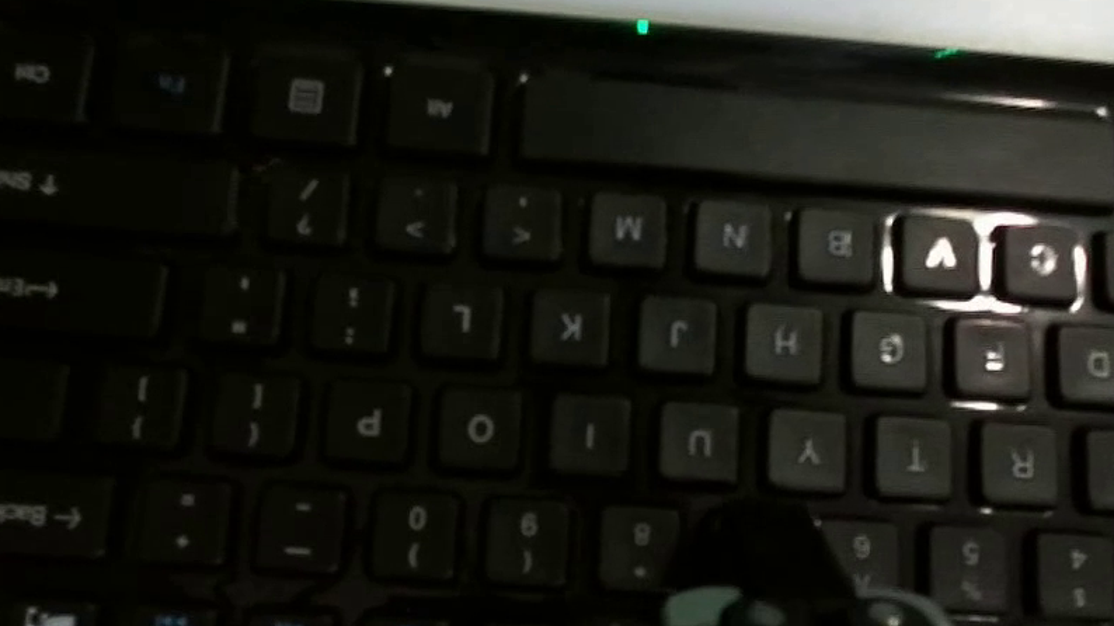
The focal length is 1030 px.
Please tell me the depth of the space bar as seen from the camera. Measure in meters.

0.19 metres

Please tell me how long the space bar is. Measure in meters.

0.11 metres

